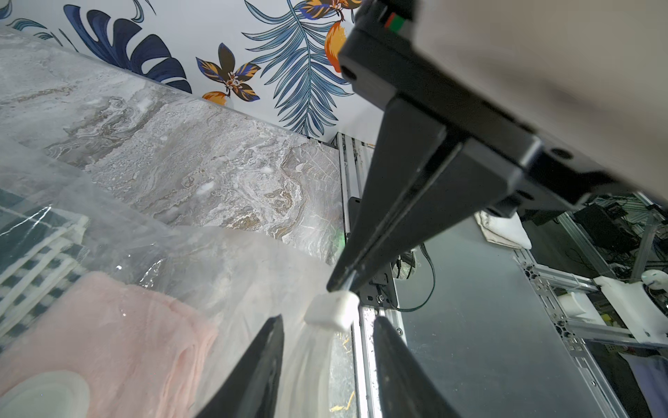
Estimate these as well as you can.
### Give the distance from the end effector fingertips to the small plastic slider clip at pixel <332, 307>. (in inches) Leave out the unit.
0.5

